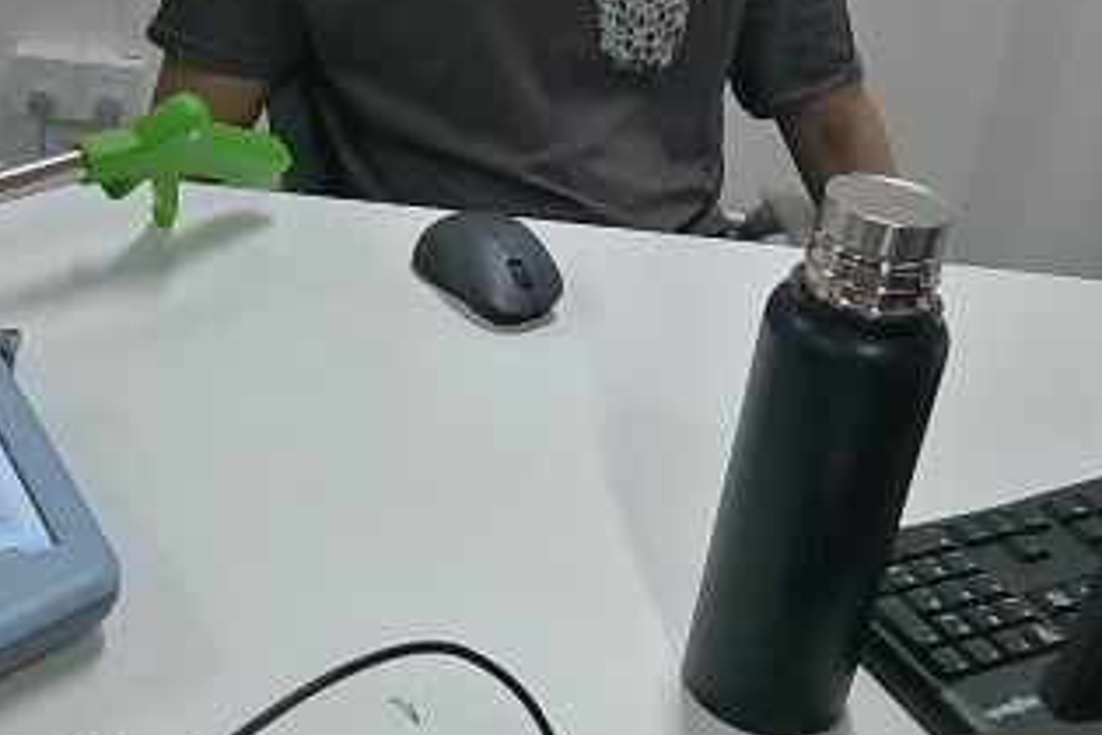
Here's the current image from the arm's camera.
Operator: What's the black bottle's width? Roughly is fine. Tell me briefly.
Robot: Roughly 7 cm.
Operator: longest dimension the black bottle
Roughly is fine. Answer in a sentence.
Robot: I'd say 23 cm.
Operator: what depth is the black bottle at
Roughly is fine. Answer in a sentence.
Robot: The black bottle sits about 58 cm away.
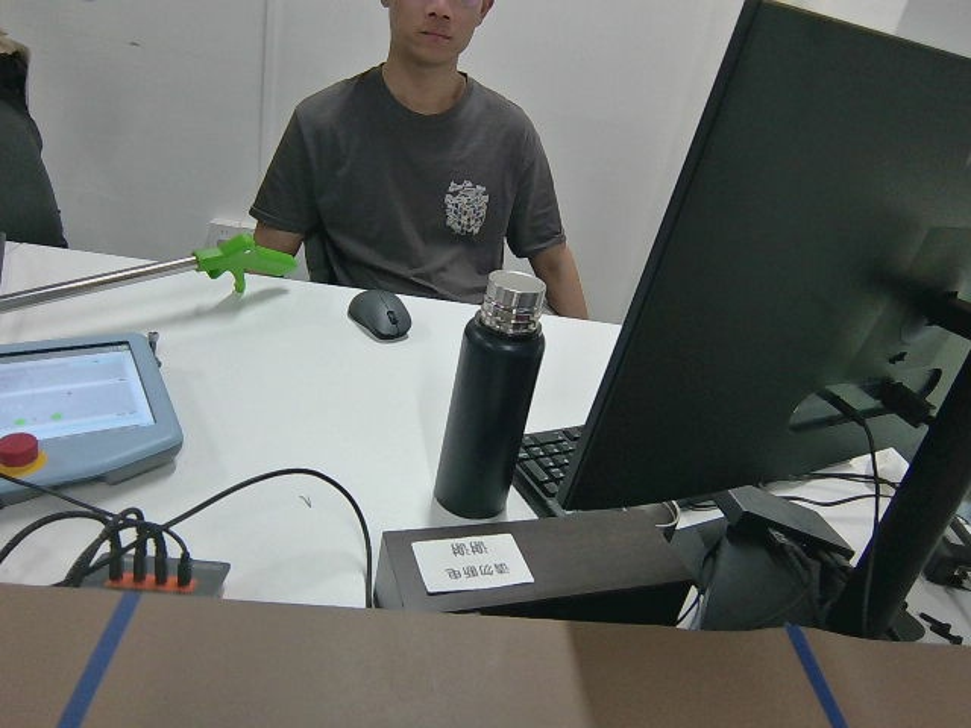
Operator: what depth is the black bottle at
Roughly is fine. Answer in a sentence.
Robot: The black bottle sits about 57 cm away.
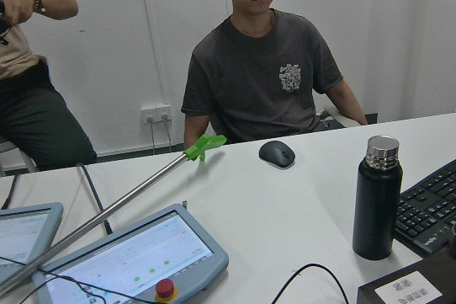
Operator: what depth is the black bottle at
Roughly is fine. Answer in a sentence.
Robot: The black bottle sits about 62 cm away.
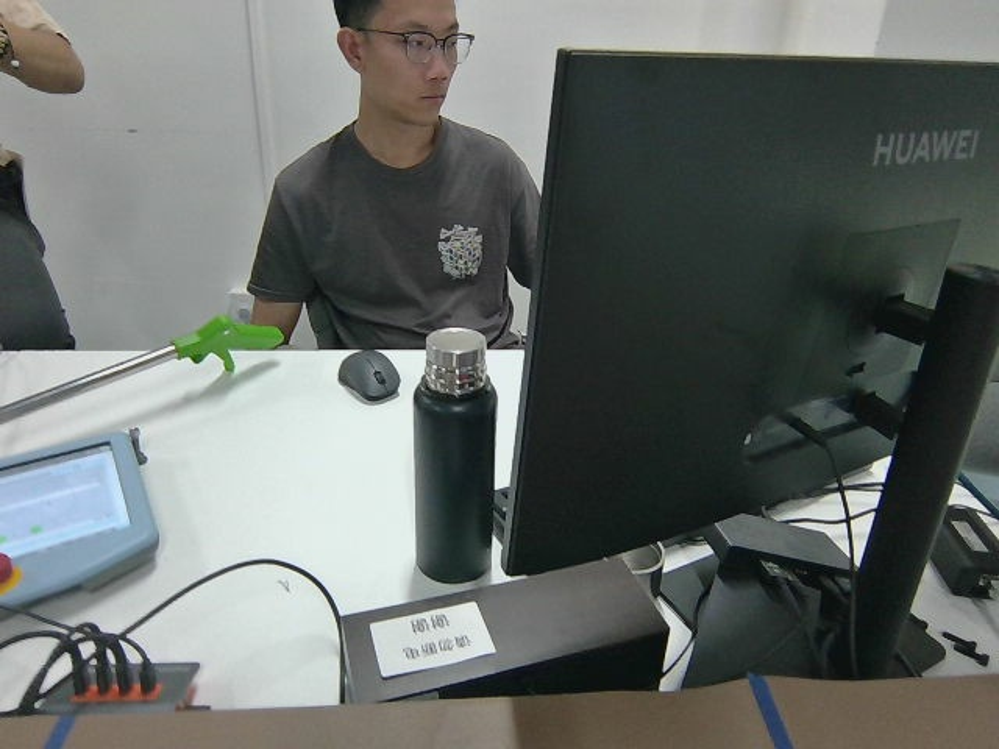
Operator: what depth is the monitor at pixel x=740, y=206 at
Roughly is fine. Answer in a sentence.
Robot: The monitor at pixel x=740, y=206 sits about 39 cm away.
